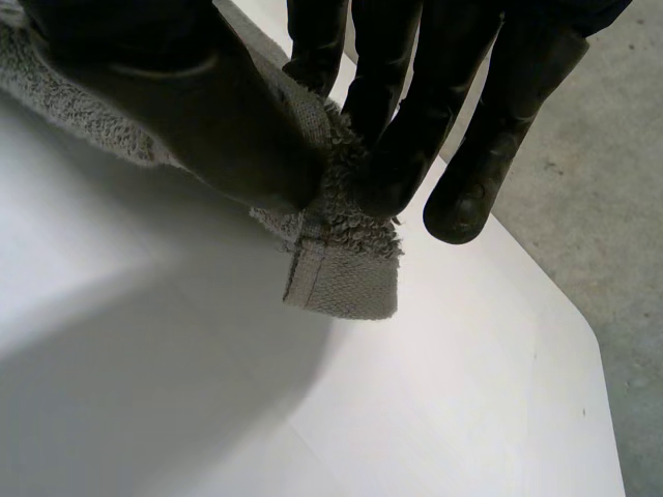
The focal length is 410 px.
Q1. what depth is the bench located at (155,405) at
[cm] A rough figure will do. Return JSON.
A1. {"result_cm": 15}

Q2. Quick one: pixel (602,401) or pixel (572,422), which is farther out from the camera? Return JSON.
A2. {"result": "pixel (602,401)"}

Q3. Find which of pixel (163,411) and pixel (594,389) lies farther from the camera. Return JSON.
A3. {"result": "pixel (594,389)"}

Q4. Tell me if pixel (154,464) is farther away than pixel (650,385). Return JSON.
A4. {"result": false}

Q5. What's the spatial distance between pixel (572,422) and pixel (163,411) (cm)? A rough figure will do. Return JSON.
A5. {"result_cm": 38}

